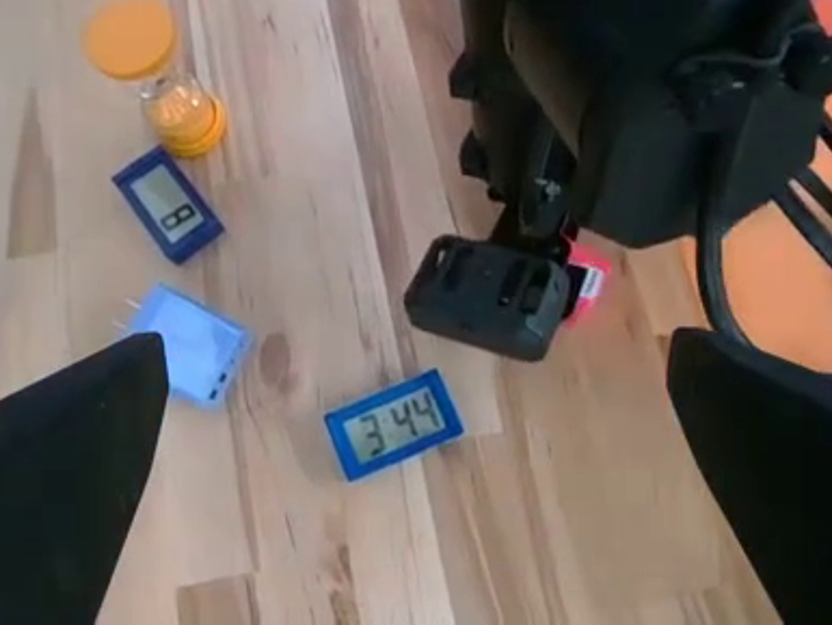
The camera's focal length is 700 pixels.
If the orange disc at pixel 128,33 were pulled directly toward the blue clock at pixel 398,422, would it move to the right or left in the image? right
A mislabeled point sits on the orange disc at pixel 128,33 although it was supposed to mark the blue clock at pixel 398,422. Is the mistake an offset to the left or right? left
